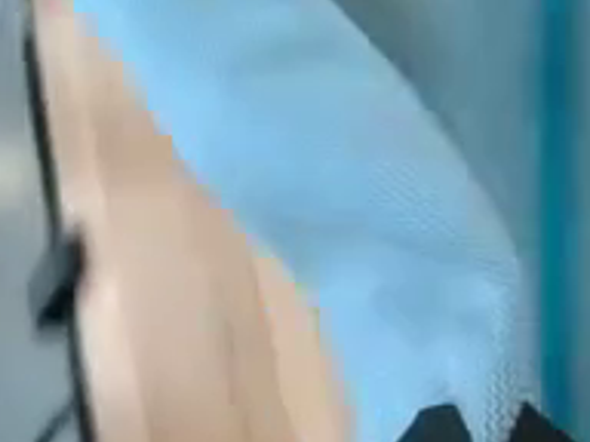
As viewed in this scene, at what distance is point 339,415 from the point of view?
0.30 meters

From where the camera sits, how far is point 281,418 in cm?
32.6

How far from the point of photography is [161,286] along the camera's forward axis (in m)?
0.41

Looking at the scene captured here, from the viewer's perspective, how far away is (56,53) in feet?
1.75

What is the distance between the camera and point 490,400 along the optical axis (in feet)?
0.33

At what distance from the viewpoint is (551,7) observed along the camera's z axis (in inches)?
9.03

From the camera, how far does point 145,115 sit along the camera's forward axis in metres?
0.44

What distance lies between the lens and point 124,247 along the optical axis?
0.44 metres

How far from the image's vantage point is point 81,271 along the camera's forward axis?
0.47 meters
